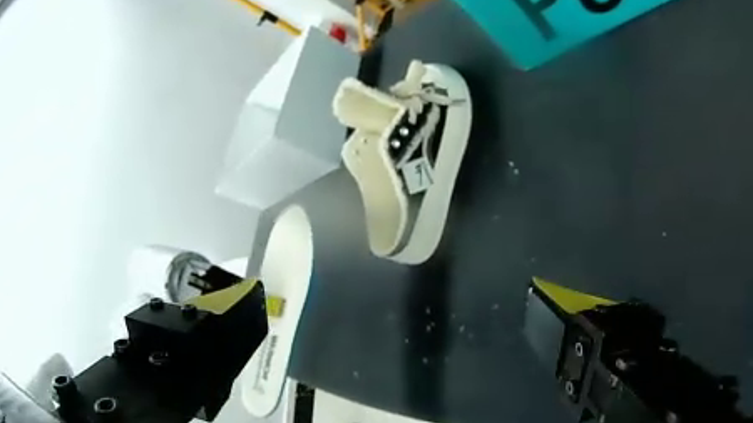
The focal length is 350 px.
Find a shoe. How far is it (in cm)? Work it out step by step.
Position in the image: (404, 151)
Endpoints: (395, 85), (438, 242)
Span in pixels = √((438 − 395)² + (242 − 85)²) = 163 px
Physical span ≈ 18.7 cm
Distance = focal length × physical span / span in pixels = 350 × 18.7 / 163 = 40.2 cm
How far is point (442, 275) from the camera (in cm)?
36.7
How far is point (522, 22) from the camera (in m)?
0.33
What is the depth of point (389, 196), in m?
0.39
